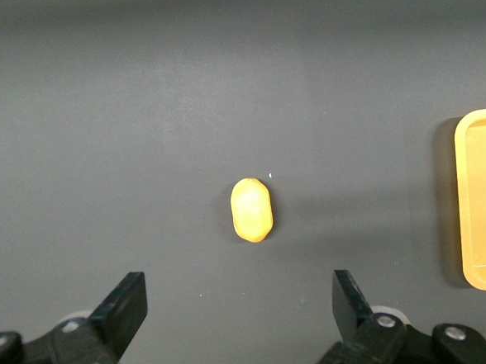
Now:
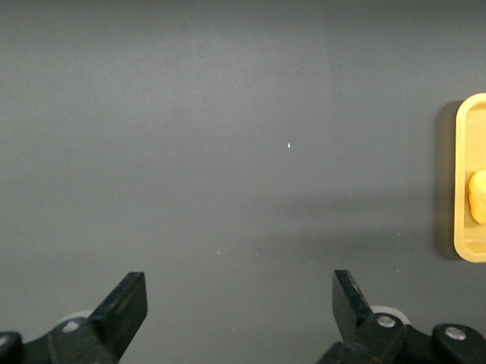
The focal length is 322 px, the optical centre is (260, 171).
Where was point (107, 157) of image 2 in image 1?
[76, 200]
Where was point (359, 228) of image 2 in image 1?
[356, 259]
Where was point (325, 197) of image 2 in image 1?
[316, 228]
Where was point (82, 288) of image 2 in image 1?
hidden
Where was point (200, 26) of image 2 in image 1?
[167, 53]
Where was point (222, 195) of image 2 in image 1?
[204, 233]
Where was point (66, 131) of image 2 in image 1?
[29, 176]
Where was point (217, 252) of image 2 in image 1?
[203, 297]
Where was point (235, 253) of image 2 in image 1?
[223, 297]
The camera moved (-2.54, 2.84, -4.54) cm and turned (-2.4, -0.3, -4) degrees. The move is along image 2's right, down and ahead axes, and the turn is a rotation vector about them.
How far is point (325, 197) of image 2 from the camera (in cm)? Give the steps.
In image 1: (316, 228)
Lens distortion: small
Corrected for the turn = (316, 228) rotated by (2.4, 0.3, 4) degrees = (314, 218)
Shift in y = 218 - 197 = 21 px
Pixels from centre = 218 - 171 = 47 px
Depth = (focal length · move down - pixels from centre · move ahead) / shift = (322 · 2.84 - 47 · (-4.54)) / 21 = (914.48 - (-213.38)) / 21 = 1127.86 / 21 = 53.7 cm
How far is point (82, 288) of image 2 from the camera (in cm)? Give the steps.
In image 1: hidden, so can't triangulate
Depth ≈ 57.4 cm
